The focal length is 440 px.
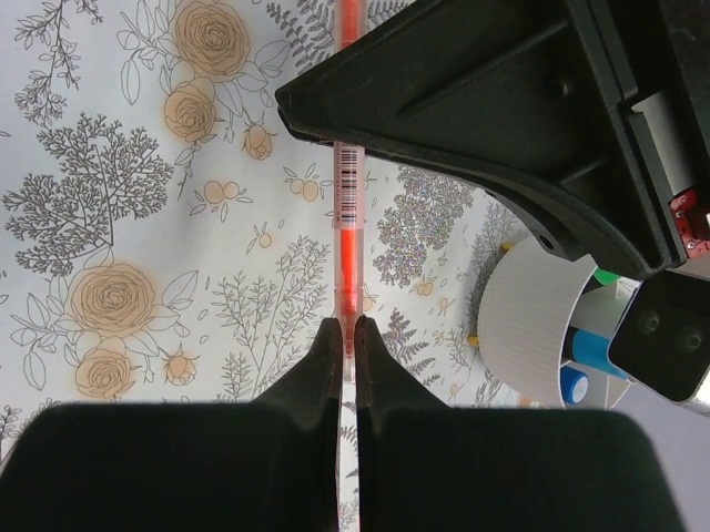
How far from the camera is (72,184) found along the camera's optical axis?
0.681ft

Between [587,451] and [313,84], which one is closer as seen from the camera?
[587,451]

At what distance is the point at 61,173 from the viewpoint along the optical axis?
204mm

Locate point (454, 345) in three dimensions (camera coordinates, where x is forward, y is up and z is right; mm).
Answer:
(387, -66, 88)

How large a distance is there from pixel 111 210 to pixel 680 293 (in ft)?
0.82

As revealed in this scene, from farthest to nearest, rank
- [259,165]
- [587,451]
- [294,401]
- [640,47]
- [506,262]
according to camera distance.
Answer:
[506,262] → [259,165] → [640,47] → [294,401] → [587,451]

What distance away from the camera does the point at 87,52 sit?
200 millimetres

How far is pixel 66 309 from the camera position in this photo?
0.710ft

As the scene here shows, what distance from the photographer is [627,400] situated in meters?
0.59

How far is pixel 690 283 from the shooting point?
0.15m

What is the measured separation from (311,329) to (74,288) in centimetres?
14.2

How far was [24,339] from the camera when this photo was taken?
0.21 meters

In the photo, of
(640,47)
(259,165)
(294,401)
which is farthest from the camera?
(259,165)

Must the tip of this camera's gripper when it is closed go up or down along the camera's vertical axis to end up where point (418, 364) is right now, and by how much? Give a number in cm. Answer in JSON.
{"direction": "down", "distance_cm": 5.9}

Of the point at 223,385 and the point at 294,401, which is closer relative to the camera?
the point at 294,401

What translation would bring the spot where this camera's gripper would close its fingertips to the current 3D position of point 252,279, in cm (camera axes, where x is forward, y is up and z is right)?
(12.0, 1.4, -6.2)

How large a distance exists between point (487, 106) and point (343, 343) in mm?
78

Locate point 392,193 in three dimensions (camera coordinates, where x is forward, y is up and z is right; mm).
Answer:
(315, 56, 26)

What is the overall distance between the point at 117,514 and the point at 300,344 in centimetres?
27.1

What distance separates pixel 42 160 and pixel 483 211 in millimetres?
307

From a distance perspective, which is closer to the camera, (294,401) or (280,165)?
(294,401)

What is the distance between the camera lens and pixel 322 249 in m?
0.29

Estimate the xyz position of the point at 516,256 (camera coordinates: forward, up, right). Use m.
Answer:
(0.363, 0.012, 0.134)

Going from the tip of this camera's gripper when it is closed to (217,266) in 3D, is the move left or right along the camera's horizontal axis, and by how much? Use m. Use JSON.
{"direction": "left", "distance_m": 0.079}

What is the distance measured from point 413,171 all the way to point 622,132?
0.694ft

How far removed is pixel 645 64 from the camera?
4.51 inches

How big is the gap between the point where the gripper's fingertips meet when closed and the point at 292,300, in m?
0.14
